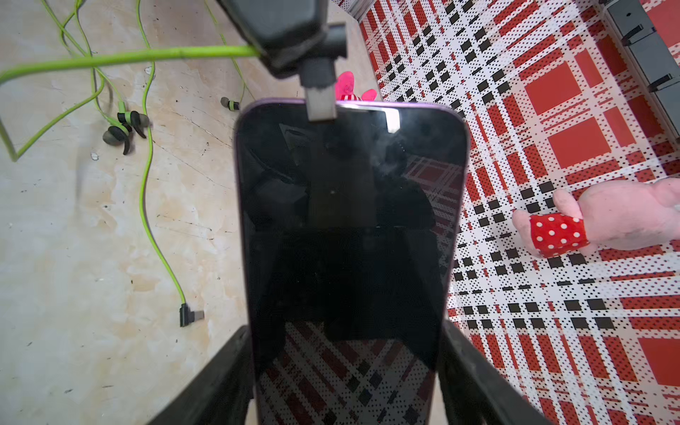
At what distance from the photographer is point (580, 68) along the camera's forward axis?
0.450 m

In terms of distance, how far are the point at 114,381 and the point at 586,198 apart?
0.628m

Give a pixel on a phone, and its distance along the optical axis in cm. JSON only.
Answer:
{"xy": [349, 239], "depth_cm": 8.1}

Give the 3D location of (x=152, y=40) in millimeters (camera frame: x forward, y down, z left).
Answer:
(305, -201, 244)

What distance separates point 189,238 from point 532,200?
0.628 meters

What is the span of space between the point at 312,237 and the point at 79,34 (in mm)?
369

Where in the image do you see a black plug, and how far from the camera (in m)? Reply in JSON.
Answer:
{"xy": [319, 78], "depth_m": 0.062}

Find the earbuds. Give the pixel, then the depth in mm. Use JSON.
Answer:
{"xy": [124, 128], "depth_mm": 248}

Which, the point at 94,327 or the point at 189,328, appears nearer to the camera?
the point at 94,327

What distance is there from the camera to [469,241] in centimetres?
60.7

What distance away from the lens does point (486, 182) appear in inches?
22.59

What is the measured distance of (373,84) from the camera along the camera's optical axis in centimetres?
73.1

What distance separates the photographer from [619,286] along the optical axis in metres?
0.418

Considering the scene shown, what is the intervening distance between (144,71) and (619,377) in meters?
0.854

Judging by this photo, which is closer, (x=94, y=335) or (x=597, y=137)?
(x=94, y=335)

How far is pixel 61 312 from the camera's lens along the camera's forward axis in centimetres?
19.0

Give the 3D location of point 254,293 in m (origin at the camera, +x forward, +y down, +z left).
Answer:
(0.082, 0.027, 0.030)

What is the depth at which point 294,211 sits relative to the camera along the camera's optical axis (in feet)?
0.257

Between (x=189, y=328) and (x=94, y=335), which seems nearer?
(x=94, y=335)

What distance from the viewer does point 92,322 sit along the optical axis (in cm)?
20.0
